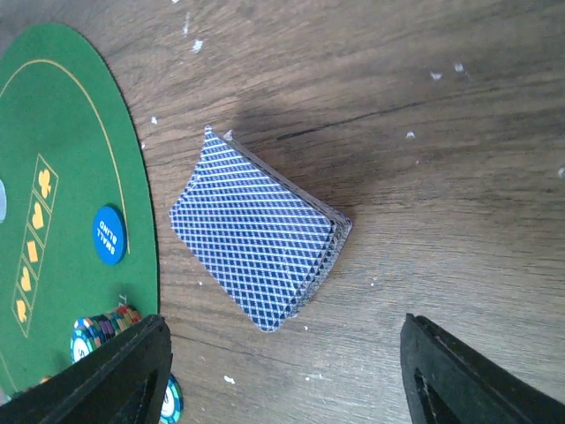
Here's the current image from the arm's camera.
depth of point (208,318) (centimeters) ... 23
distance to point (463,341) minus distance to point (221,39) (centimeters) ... -7
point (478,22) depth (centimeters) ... 13
